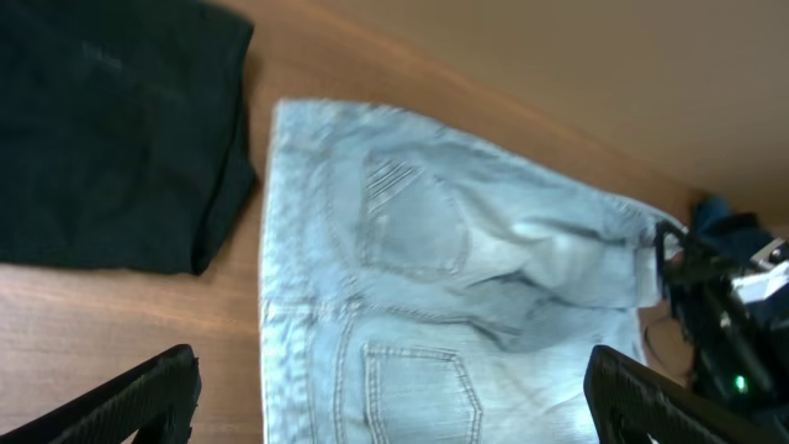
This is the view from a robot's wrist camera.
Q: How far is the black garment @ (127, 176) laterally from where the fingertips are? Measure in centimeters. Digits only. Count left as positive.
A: 20.1
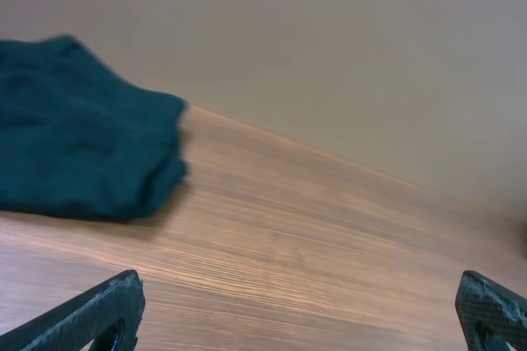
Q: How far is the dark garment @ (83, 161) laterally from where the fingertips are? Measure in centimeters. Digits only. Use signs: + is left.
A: 20.7
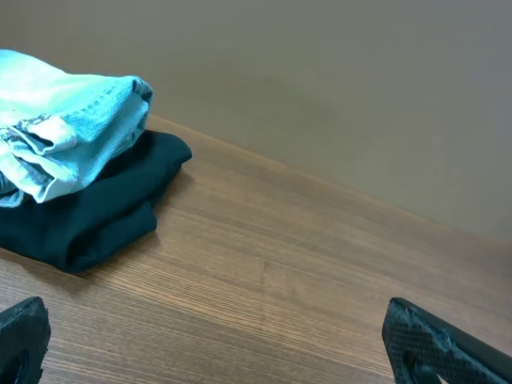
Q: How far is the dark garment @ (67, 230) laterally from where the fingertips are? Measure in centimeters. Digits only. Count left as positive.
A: 11.8
